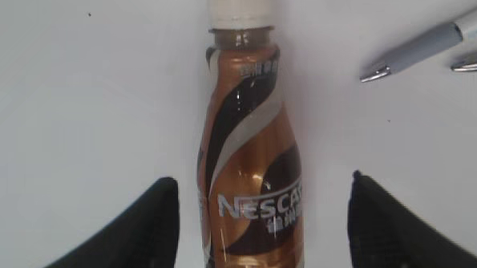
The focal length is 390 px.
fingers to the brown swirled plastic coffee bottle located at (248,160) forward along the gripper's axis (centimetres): 7
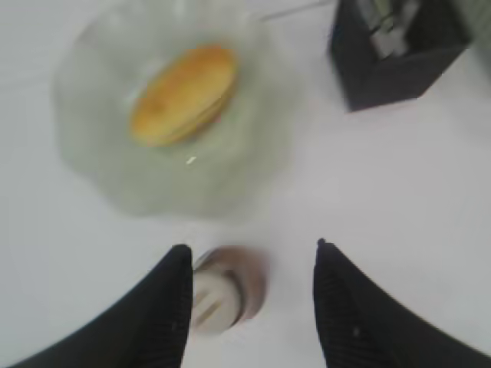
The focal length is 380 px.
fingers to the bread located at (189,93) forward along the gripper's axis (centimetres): 20
